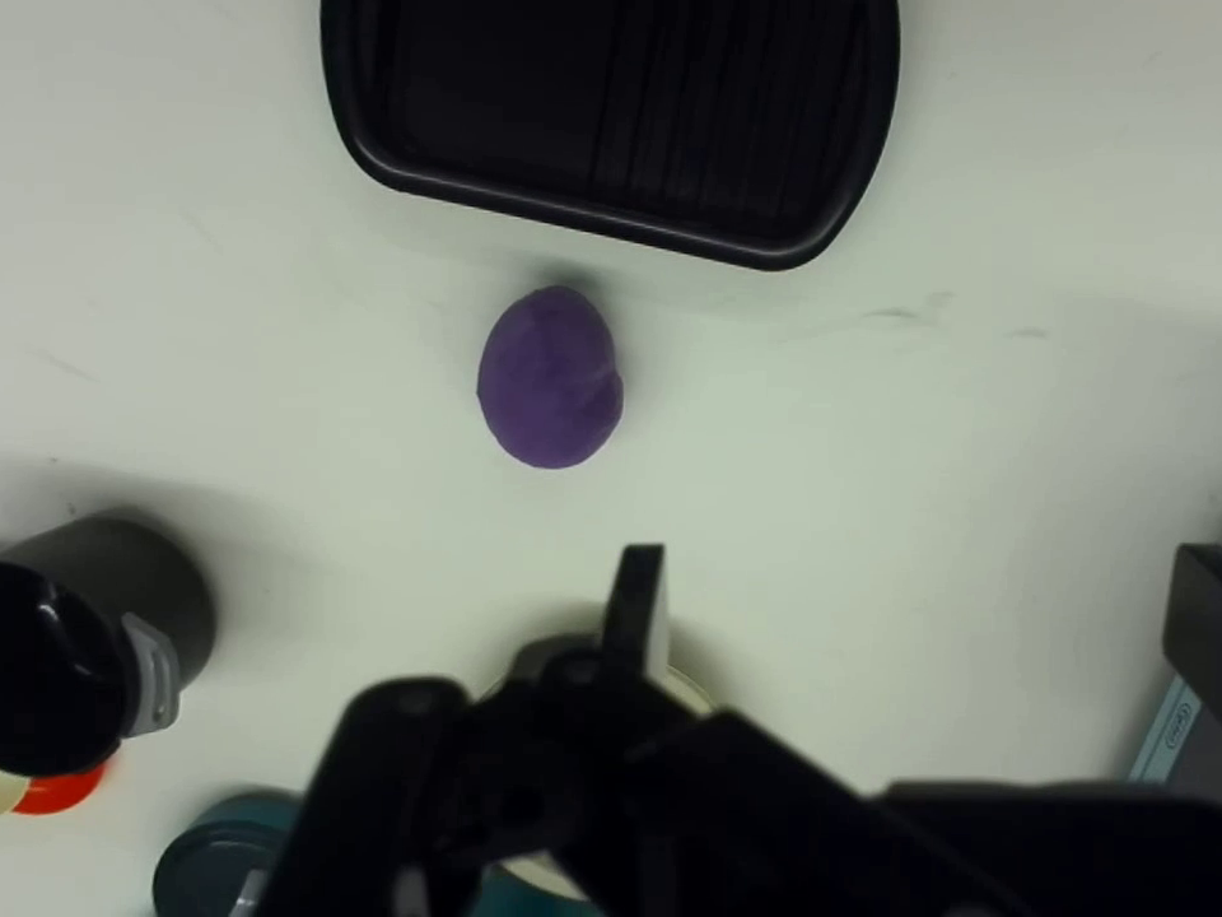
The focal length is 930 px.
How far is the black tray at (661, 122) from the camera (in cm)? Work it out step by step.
Physical size: about 25.6 cm
Edges: (343, 135), (885, 135)
Size in pixels = 885 - 343 = 542 px
Depth = focal length * physical size / size in pixels = 930 * 25.6 / 542 = 43.9 cm
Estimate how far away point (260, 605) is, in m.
0.530
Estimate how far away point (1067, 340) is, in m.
0.483
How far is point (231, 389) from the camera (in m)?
0.497
